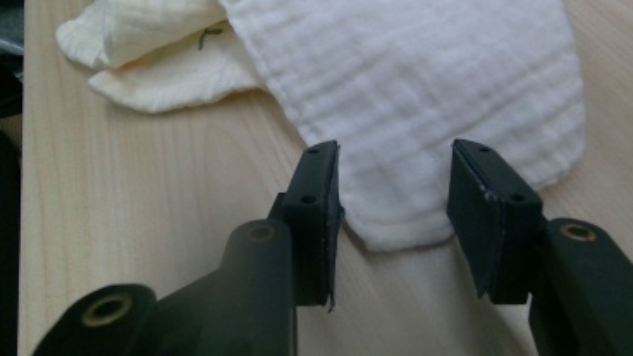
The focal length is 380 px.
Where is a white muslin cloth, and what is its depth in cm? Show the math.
Position in the image: (406, 38)
Edge pixels: (105, 96), (580, 96)
Size in the image = 580 − 105 = 475 px
Actual size ≈ 16.9 cm
Depth = focal length × actual size ÷ size in the image = 380 × 16.9 ÷ 475 = 13.5 cm
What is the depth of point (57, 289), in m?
0.11
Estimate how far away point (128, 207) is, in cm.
12.1
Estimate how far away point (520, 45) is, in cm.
12.2
